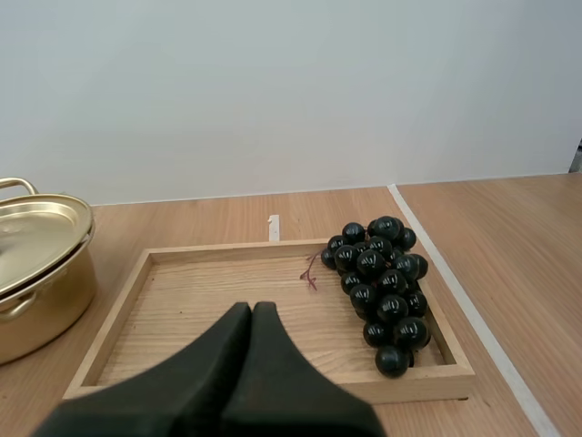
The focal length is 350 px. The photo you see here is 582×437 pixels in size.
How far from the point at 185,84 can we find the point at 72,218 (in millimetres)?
197

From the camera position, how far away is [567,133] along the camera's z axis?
468 millimetres

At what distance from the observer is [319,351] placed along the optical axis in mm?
259

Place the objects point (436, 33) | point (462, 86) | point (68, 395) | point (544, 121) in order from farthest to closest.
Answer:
point (544, 121), point (462, 86), point (436, 33), point (68, 395)

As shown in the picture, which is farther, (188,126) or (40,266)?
(188,126)

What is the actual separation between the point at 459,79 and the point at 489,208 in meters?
0.161

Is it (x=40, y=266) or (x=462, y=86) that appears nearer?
(x=40, y=266)

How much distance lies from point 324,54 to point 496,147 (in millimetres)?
267

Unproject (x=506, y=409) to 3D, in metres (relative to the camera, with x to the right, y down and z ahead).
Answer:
(0.136, 0.120, 0.224)

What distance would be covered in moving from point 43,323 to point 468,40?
505mm

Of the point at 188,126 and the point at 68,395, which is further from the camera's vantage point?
the point at 188,126

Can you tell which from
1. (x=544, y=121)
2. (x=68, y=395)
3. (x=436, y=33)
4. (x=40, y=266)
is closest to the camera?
(x=68, y=395)

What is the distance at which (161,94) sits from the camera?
417mm

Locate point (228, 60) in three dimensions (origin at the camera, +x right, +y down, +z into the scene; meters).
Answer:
(-0.076, -0.184, 0.400)

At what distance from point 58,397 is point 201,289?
128 millimetres

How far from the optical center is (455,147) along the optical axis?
1.546 ft

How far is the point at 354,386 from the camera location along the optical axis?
22.3 centimetres

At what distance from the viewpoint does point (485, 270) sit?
1.102ft

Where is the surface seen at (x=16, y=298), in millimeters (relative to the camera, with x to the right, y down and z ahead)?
(-193, 53, 241)

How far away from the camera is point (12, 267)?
0.261 meters

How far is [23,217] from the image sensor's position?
0.329m

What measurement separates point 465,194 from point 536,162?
12.4 centimetres

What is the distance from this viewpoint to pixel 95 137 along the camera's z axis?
0.442 m
